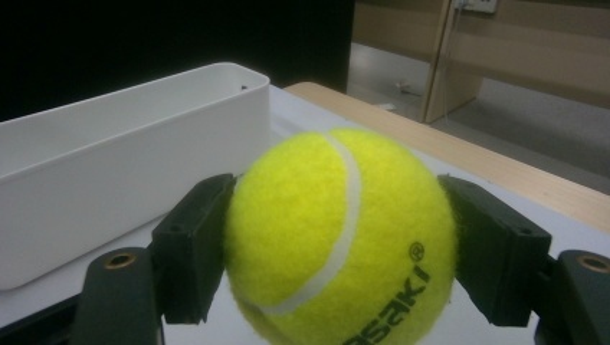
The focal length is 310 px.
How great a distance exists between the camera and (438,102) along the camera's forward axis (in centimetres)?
174.9

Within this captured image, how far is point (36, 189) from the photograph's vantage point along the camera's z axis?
21.5cm

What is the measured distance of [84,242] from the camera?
25.7 centimetres

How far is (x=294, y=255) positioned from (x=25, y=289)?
29.1cm

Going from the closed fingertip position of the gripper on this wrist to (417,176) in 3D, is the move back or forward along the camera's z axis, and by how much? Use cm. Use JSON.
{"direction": "back", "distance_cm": 4.4}

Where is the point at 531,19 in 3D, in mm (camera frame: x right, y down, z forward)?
(916, -617, 1252)

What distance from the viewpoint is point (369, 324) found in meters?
0.061

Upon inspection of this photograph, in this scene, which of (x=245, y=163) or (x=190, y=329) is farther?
(x=245, y=163)

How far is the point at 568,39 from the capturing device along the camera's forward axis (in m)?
1.201

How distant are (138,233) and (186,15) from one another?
102.0 cm

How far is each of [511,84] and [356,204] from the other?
1.705 metres

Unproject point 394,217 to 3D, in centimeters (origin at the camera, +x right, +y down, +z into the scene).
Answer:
(1.8, 0.9, 6.2)

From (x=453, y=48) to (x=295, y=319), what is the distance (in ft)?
5.730

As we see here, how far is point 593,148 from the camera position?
1.594 metres

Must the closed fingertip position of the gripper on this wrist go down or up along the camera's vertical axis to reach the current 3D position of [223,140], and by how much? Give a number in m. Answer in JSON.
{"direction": "up", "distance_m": 0.038}

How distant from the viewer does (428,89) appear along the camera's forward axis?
167.4cm

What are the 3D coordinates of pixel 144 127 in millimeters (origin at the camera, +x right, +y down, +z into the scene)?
(-127, -36, 247)

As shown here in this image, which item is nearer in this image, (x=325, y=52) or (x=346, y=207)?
(x=346, y=207)

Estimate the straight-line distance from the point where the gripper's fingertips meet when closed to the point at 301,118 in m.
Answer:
0.355

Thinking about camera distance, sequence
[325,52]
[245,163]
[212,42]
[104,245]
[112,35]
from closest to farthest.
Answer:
[104,245] → [245,163] → [112,35] → [212,42] → [325,52]

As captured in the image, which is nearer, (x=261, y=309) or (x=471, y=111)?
(x=261, y=309)

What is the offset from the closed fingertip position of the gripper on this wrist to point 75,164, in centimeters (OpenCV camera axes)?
(-17.5, -1.2, 11.3)

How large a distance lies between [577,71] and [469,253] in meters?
1.605

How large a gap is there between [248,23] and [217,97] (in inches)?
39.31

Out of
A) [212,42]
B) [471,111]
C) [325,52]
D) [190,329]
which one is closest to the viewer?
[190,329]

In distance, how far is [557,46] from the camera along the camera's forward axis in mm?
1237

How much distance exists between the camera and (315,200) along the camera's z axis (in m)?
0.062
